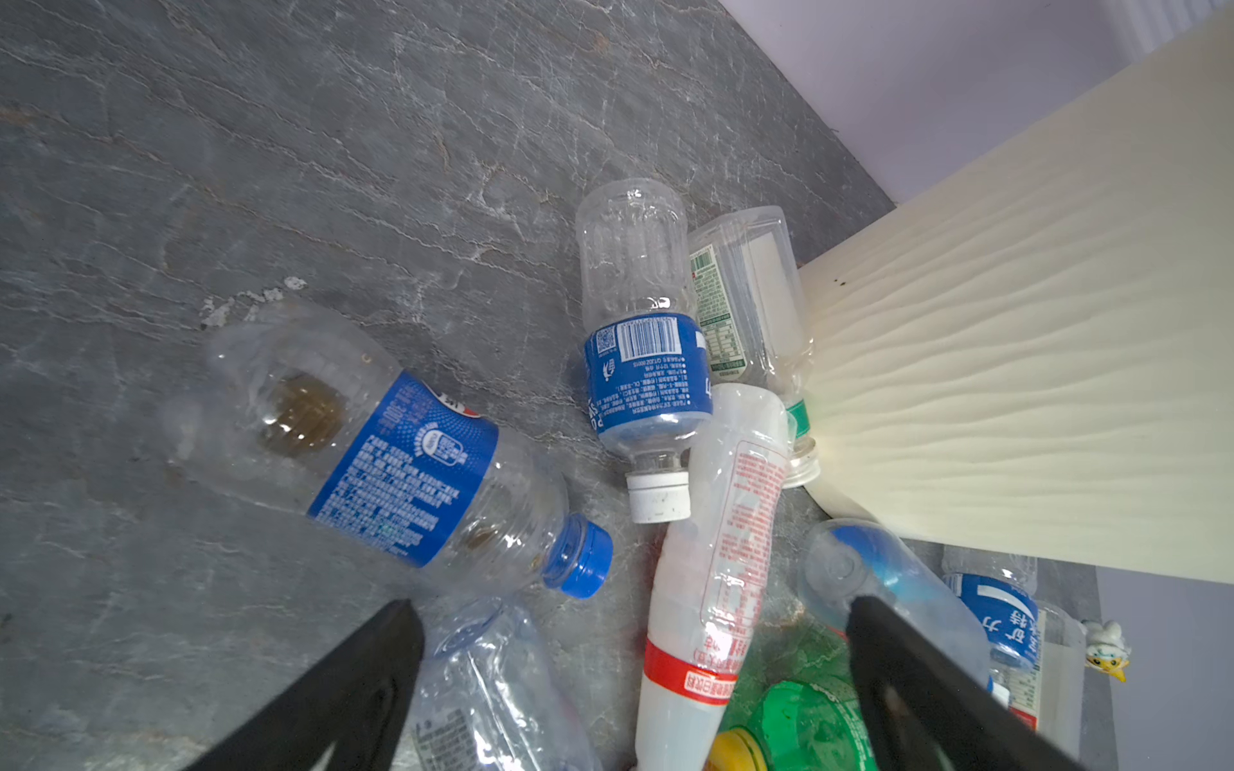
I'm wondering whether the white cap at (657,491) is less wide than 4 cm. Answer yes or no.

Yes

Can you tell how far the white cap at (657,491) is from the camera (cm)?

About 20.7 cm

